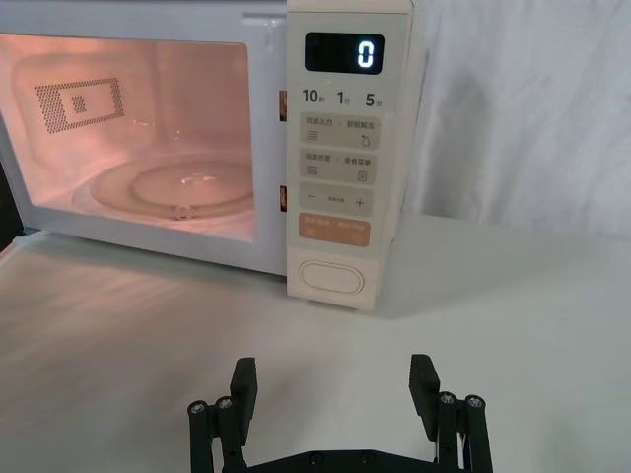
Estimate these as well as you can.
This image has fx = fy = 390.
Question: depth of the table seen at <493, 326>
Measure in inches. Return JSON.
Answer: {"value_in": 14}

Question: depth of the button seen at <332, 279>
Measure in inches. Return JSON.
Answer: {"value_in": 13}

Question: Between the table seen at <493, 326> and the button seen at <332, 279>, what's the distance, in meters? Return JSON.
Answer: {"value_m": 0.15}

